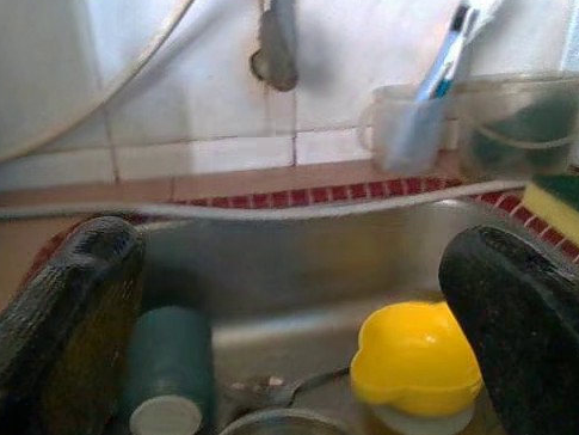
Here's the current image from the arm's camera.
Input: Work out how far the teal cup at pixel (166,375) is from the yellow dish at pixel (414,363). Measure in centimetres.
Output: Approx. 20.8 cm
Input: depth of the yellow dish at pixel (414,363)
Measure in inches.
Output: Approx. 16.4 in
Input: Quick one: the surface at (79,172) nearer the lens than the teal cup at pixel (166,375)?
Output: Nope
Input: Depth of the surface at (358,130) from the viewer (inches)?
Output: Approx. 20.4 in
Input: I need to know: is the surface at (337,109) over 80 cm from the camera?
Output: Nope
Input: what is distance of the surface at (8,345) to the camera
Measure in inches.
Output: Approx. 2.3 in
